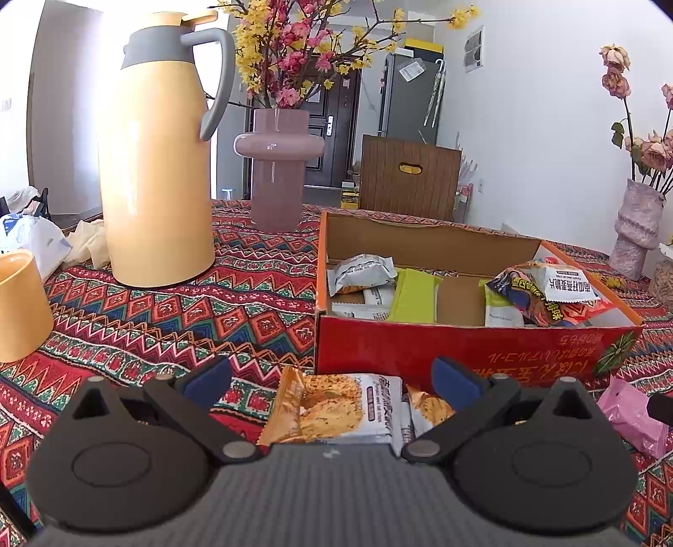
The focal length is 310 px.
| true distance the spot at pixel x=471, y=188 to the spot at pixel x=527, y=258 | 177.4 centimeters. |
| true distance the spot at pixel x=584, y=344 to the spot at pixel x=567, y=316 | 3.0 centimeters. |
| true distance the spot at pixel x=562, y=372 to the spot at pixel x=561, y=313 | 5.1 centimeters. |
